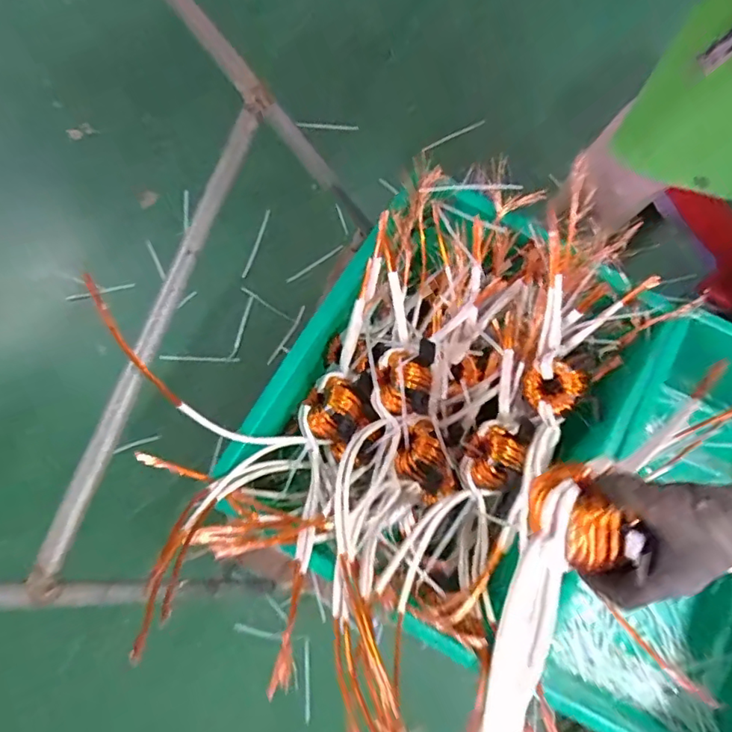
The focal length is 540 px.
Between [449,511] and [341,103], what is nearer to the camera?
[449,511]

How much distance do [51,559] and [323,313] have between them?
410 mm

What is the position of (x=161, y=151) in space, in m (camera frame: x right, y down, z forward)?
(-0.492, -0.517, 1.301)

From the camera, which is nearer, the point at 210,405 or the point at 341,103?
the point at 210,405

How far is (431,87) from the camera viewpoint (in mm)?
1297

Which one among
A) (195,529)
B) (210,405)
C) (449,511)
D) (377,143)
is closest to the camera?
(195,529)

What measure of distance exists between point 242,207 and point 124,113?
0.35 m

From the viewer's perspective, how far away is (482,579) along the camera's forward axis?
2.265ft

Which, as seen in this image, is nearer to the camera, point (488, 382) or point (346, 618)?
point (346, 618)

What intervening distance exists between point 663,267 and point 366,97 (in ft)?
2.44

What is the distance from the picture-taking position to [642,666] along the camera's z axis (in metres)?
0.82

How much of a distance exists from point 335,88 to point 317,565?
0.97 meters

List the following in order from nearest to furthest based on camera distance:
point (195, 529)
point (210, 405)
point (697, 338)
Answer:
point (195, 529) → point (697, 338) → point (210, 405)

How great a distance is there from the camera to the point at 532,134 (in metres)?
1.33

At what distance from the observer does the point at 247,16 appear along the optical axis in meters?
1.24

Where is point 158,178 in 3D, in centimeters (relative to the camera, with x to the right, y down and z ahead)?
(-52.1, -47.2, 135.7)

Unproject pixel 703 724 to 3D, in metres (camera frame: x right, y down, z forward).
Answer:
(0.494, 0.523, 0.789)

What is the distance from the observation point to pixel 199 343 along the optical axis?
108.0 centimetres

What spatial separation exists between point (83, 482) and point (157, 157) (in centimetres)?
100.1

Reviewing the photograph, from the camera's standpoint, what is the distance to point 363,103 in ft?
4.00

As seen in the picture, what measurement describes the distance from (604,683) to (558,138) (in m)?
1.18

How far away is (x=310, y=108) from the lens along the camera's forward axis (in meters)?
1.14

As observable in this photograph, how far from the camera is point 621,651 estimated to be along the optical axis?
828mm
